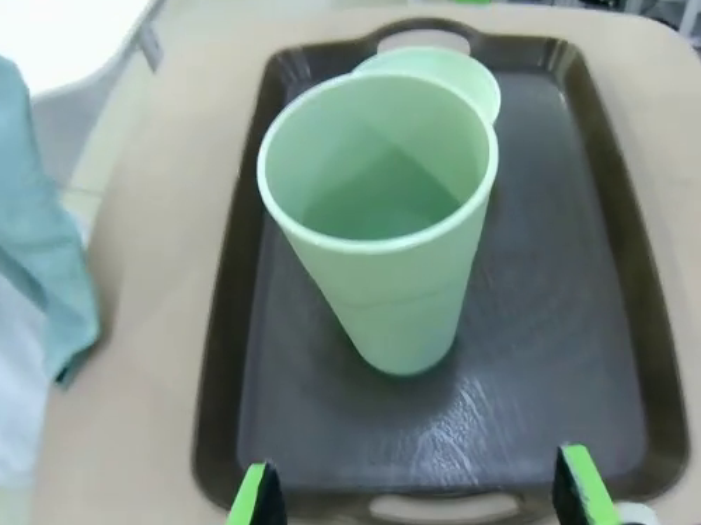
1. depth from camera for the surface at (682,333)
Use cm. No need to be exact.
29 cm
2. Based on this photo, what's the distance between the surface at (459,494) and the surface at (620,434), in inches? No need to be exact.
4 in
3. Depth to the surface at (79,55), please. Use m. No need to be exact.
0.63 m
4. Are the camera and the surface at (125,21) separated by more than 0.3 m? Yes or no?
Yes
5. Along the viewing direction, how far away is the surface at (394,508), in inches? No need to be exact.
10 in
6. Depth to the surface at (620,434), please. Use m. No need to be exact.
0.26 m
